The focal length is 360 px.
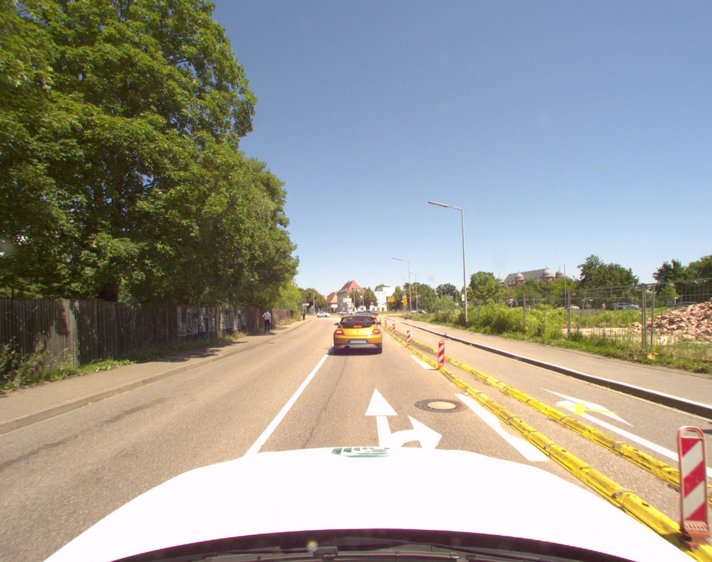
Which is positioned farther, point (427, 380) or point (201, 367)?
point (201, 367)

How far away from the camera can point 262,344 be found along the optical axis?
18.4 meters

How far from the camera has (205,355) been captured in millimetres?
13392

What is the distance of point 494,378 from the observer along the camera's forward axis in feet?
26.6

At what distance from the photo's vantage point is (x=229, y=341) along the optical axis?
19.5m

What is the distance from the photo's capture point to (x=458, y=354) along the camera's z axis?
12.7 metres

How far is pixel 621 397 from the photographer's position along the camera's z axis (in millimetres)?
6218

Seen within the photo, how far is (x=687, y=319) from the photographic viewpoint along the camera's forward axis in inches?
672

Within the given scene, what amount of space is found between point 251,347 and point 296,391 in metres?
10.3

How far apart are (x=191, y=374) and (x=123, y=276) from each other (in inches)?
126

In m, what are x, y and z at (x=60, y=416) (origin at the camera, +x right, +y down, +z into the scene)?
(-4.95, 2.24, 5.81)

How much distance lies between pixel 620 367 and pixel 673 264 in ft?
312

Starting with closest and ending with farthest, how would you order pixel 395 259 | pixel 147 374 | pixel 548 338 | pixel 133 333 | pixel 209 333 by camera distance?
pixel 147 374
pixel 133 333
pixel 548 338
pixel 209 333
pixel 395 259

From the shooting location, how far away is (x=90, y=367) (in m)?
9.54

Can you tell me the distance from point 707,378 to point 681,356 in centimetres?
197

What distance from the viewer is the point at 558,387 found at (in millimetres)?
7099

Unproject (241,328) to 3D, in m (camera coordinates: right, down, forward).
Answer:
(-7.75, 3.21, 23.89)

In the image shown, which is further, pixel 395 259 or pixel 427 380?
pixel 395 259

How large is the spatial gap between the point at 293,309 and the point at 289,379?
50.0 meters

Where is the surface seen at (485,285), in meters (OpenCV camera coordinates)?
(14.57, 0.63, 40.52)

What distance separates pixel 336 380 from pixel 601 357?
25.8ft

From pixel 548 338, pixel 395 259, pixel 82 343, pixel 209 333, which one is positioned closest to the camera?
pixel 82 343

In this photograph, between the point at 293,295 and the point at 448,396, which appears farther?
the point at 293,295
